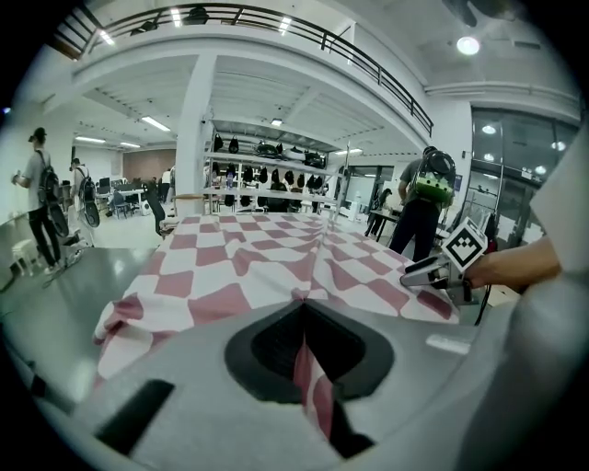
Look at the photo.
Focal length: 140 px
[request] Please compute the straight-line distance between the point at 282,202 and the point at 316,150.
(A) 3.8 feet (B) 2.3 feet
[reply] A
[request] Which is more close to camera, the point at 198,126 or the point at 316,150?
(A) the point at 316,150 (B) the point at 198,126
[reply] B
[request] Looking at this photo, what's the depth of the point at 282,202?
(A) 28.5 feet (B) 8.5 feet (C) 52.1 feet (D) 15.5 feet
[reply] B
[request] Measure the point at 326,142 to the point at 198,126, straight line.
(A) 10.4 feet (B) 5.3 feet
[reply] B
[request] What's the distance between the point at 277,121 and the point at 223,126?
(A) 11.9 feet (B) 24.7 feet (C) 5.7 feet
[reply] C
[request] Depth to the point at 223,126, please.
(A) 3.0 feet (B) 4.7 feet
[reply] B
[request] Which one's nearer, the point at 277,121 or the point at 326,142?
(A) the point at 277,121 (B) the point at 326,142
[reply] B
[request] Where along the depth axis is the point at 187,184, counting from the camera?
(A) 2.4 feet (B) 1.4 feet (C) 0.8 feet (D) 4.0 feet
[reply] D
